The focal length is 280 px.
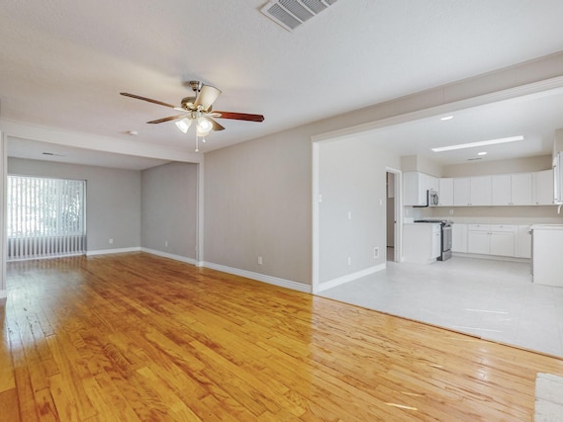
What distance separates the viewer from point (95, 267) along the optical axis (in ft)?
19.3

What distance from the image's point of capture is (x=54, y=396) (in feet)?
5.81

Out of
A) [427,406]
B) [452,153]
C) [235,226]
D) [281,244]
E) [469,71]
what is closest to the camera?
[427,406]

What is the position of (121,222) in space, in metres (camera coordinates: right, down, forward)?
(-4.66, 0.35, 8.07)

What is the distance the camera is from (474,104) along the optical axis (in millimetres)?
2670

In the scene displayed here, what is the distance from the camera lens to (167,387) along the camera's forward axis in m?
1.89

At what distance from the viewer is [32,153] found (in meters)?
5.96

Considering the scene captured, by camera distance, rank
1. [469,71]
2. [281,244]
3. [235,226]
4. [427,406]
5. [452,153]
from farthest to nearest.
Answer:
[452,153] → [235,226] → [281,244] → [469,71] → [427,406]

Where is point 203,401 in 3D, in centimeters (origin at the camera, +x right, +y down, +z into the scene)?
(-49, 120, 176)

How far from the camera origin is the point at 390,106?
3237 millimetres

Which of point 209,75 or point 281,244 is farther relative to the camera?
point 281,244

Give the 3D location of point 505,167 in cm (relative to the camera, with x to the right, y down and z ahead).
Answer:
(558, -109, 721)

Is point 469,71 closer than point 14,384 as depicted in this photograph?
No

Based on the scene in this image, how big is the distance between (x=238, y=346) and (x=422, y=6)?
2856 millimetres

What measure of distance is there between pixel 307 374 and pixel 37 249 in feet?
25.7

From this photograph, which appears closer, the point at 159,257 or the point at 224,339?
the point at 224,339

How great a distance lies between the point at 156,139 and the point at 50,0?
3.45m

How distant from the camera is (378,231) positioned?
5.78 meters

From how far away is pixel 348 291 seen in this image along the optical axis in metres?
4.24

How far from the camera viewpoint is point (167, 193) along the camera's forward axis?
7.31m

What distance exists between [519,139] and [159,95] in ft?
19.9

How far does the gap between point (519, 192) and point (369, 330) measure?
6392 mm

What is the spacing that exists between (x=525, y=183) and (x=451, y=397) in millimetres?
6960
